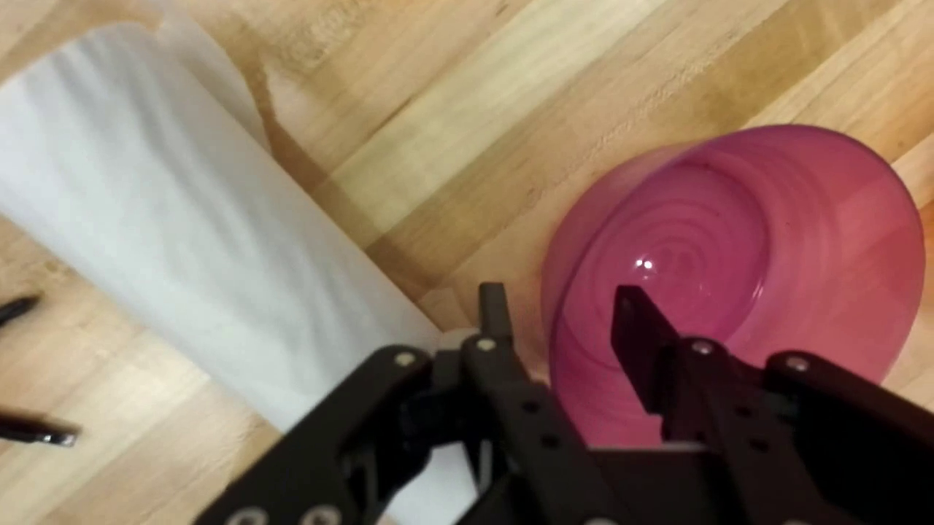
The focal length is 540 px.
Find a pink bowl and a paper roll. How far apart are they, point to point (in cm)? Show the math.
Pink bowl: pixel (757, 223), depth ≈ 19.2 cm
Paper roll: pixel (150, 192), depth ≈ 11.3 cm
Gap in the image plane ≈ 17.1 cm
Depth gap = 19.2 − 11.3 = 7.9 cm
Total distance = √(gap in the image plane² + depth gap²) = √(17.1² + 7.9²) = 18.8 cm
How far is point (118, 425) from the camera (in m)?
0.19
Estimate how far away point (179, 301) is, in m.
0.12
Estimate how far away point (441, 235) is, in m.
0.18
